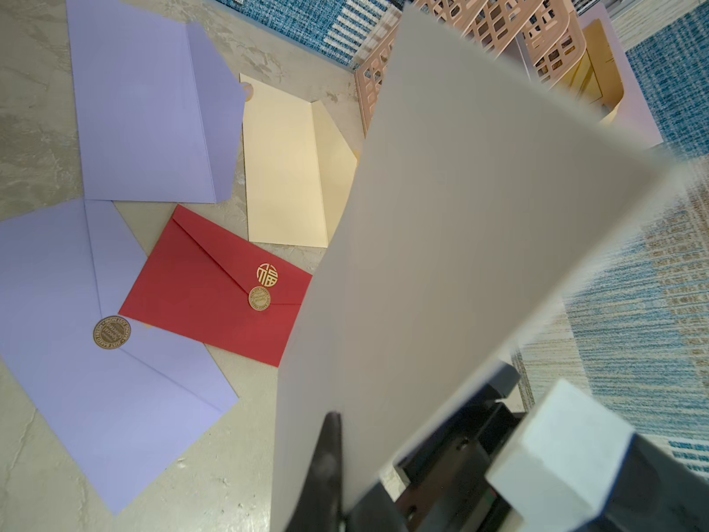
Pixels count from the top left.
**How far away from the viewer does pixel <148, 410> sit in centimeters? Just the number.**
24.1

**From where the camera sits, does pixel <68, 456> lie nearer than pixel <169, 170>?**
Yes.

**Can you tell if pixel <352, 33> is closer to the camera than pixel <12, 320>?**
No.

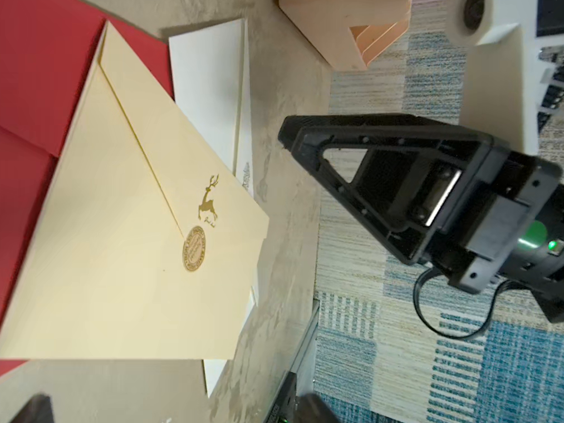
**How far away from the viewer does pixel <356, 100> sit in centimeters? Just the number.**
67.2

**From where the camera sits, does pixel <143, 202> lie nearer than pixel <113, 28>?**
No.

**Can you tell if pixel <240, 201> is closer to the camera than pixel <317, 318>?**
Yes.

